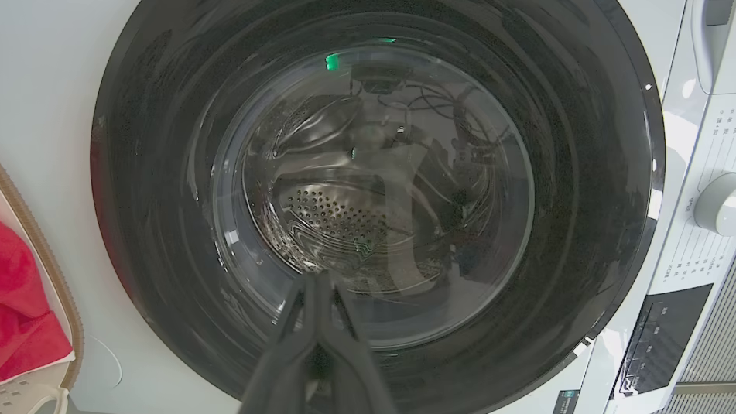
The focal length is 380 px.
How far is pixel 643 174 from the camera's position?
28.6 centimetres

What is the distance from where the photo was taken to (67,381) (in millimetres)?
335

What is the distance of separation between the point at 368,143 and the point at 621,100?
0.597 feet

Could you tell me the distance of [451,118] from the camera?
316mm

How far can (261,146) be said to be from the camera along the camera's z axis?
32.8 centimetres

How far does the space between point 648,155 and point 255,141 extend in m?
0.30

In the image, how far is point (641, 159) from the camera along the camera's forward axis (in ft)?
0.93

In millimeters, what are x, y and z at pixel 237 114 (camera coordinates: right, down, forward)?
(-105, -75, 298)

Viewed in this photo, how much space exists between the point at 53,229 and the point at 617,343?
1.862ft

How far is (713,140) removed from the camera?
29.5 cm

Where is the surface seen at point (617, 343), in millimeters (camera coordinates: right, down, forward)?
(241, 134, 386)

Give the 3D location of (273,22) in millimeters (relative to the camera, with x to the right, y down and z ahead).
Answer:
(-63, -123, 249)

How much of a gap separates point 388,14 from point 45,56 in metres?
0.27

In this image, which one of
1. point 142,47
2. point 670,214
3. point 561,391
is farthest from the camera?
point 561,391

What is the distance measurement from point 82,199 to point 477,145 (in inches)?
14.25

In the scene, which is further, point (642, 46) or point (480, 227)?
point (480, 227)

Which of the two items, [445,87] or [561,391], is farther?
[561,391]

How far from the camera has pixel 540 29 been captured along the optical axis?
25.3cm

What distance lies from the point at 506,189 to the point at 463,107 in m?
0.08

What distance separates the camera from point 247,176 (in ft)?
1.12

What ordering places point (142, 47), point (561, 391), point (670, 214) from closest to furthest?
point (142, 47)
point (670, 214)
point (561, 391)

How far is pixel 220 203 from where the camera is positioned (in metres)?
0.34
